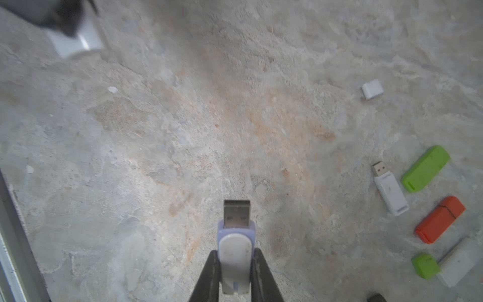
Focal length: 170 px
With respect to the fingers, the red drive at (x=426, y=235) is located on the right.
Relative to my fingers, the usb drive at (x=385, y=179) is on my right.
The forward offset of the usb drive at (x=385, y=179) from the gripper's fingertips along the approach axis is 3.7 in.
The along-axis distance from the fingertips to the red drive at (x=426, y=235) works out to 2.6 in.
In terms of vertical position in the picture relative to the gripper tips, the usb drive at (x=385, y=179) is further up.
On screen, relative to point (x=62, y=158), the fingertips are lower.
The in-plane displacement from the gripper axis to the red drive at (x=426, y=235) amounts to 8.0 in to the right and 2.3 in down.
